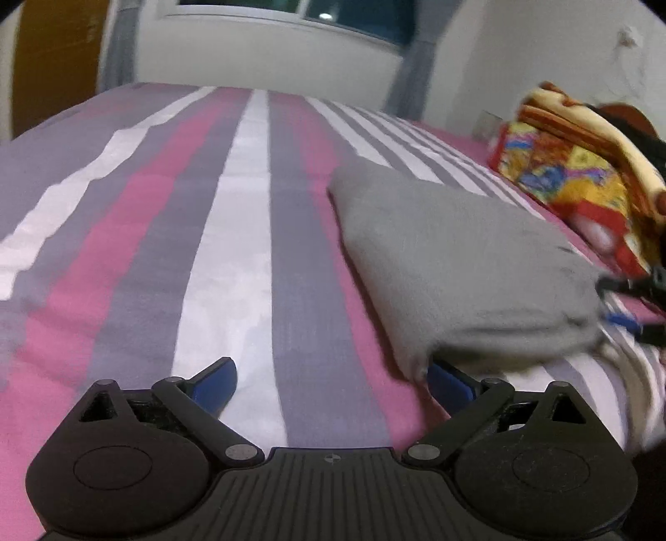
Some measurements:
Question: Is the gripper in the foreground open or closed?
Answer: The gripper is open.

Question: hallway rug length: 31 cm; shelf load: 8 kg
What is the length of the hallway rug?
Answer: The hallway rug is 31 cm long.

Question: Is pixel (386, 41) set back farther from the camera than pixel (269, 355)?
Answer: Yes

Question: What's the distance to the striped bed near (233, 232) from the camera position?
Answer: 8.6 inches

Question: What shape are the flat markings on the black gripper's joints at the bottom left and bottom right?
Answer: Round

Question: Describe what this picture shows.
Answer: A gripper is in front of a bed with a striped sheet, where a folded grey cloth lies near a pile of colourful fabric, with a window and curtains behind.

